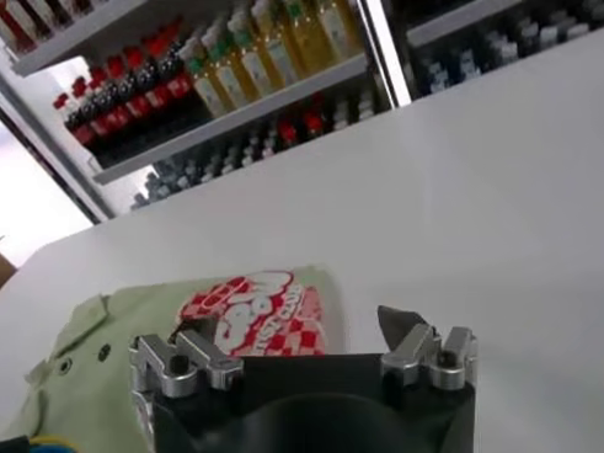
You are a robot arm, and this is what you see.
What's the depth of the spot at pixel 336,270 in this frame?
13.2 in.
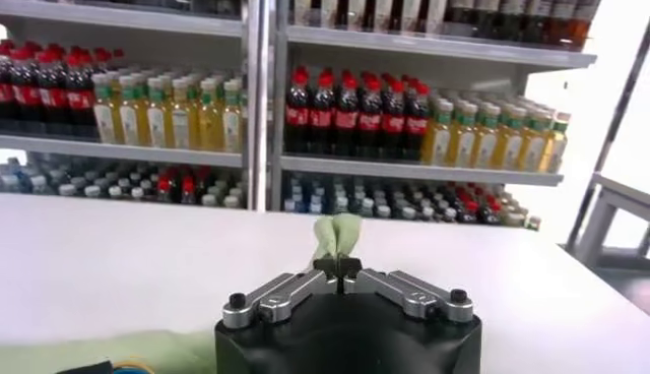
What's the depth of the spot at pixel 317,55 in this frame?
47.0 in.
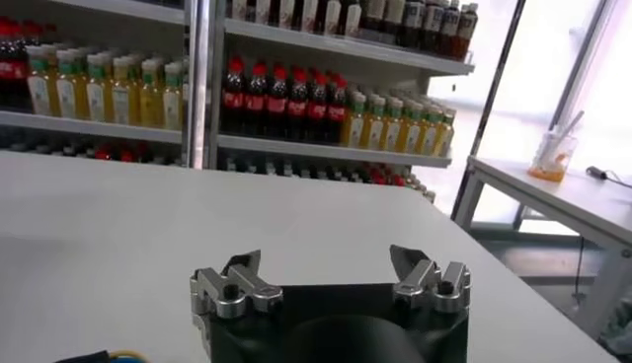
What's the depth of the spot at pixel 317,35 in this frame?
41.2 in.
